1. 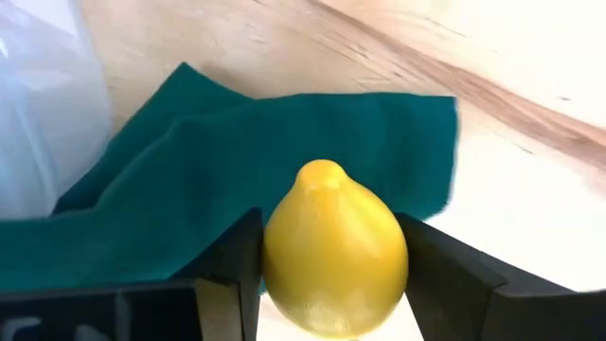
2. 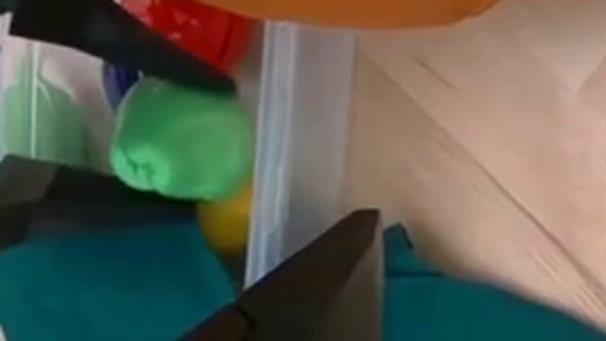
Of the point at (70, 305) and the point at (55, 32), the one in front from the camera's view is the point at (55, 32).
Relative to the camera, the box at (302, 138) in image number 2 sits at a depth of 273 mm.
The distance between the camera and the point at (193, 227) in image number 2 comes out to 298 mm.
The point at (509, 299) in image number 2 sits 275 mm from the camera.
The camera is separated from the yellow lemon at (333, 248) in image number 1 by 77 mm.
